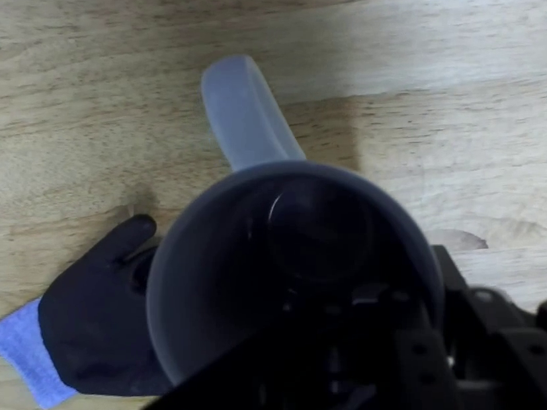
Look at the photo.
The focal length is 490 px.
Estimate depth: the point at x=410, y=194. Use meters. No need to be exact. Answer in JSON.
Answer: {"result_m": 0.29}
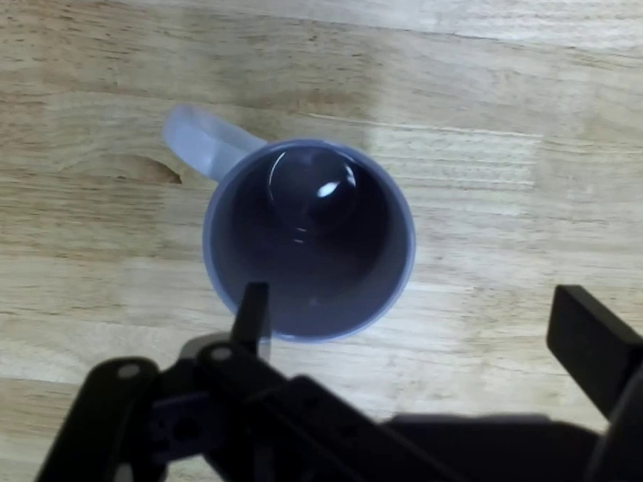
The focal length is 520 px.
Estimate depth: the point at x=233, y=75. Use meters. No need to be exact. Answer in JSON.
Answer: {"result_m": 0.31}
